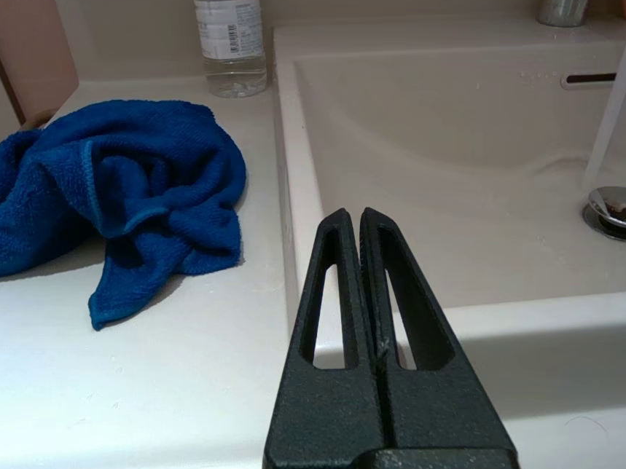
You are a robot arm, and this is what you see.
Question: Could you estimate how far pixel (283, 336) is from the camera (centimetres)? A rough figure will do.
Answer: Approximately 23 cm.

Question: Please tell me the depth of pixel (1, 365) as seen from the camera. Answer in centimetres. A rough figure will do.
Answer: Roughly 22 cm from the viewpoint.

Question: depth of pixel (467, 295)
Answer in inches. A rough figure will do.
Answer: About 13 in from the camera.

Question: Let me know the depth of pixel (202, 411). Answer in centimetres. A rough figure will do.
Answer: It's 20 cm away.

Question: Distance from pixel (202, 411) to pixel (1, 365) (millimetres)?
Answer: I'd say 101 mm.

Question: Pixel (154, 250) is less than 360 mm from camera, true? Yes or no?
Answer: yes

